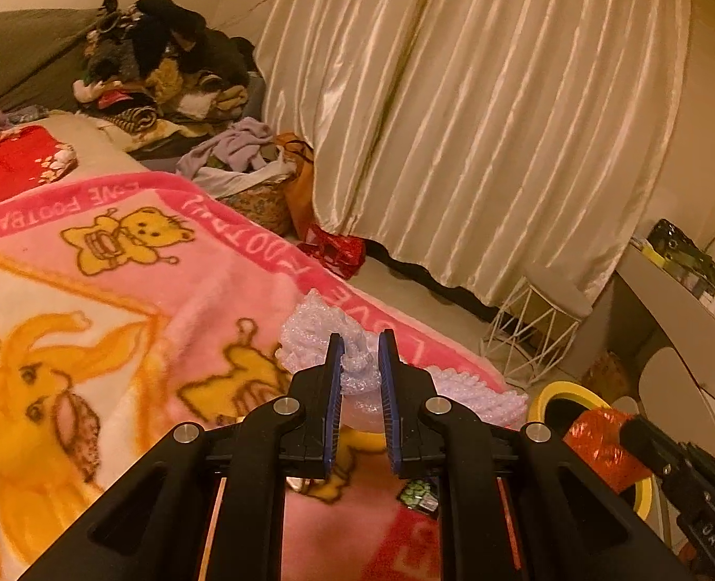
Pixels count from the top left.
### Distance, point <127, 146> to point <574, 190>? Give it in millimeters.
~2005mm

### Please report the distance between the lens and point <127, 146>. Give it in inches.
~42in

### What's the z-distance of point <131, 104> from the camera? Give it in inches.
~40in

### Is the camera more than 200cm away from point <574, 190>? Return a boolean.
False

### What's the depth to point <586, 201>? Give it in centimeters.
~113cm

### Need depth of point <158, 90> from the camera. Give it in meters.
~1.07m

